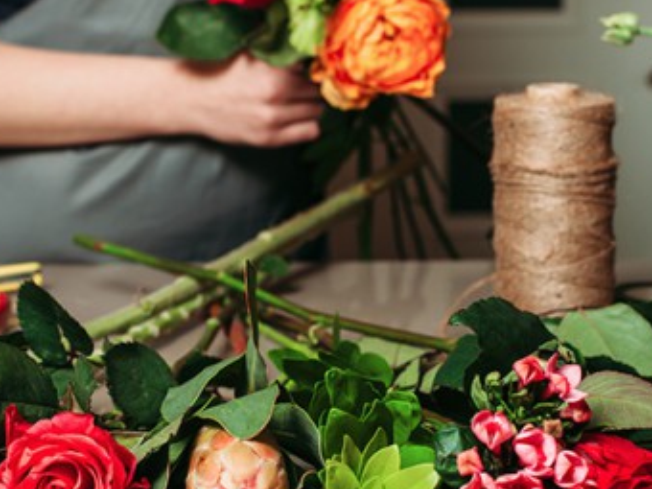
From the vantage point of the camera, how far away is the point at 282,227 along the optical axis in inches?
45.7

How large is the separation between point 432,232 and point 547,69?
35 cm

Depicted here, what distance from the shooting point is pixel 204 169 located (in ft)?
4.44

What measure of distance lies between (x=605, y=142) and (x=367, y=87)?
21 cm

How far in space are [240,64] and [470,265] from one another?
0.79 ft

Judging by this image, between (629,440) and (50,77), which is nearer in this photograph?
(629,440)

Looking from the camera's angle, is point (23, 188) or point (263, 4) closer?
point (263, 4)

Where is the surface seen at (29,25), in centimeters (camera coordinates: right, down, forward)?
(-25, -19, 136)

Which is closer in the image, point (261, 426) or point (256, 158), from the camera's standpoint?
point (261, 426)

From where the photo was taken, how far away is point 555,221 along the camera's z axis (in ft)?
3.05

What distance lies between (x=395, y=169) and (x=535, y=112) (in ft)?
1.13

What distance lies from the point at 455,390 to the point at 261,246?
46 centimetres

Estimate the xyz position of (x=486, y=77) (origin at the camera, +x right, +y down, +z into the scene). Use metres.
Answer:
(0.28, -0.29, 2.80)

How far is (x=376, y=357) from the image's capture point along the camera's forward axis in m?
0.70

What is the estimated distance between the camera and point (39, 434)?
2.09ft

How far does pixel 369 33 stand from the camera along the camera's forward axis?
1034 mm

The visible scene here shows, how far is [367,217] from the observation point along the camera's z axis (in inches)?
51.2

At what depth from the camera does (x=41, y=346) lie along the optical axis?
2.32 feet

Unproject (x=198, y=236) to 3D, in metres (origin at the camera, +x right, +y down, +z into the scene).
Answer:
(-0.11, -0.01, 1.37)

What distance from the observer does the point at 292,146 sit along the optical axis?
1.39 meters

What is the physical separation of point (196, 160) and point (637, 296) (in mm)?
413

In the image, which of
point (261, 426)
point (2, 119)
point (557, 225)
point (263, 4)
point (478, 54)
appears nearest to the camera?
point (261, 426)

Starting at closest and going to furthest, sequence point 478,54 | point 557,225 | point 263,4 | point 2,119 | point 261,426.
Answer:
point 261,426 < point 557,225 < point 263,4 < point 2,119 < point 478,54
